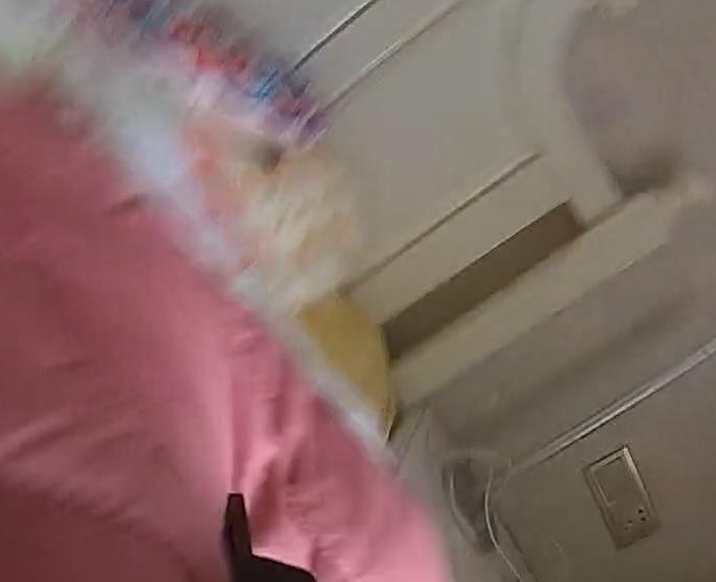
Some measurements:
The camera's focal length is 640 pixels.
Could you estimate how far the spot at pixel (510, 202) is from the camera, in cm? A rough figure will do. 95 cm or so.
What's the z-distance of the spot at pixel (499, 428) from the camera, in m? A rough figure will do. Maybe 1.03 m.
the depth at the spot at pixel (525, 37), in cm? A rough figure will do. About 90 cm from the camera.
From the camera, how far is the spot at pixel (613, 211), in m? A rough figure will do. 0.91 m from the camera.
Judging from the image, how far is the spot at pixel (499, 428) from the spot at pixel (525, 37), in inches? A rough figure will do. The distance is about 24 in.
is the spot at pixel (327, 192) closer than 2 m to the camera Yes
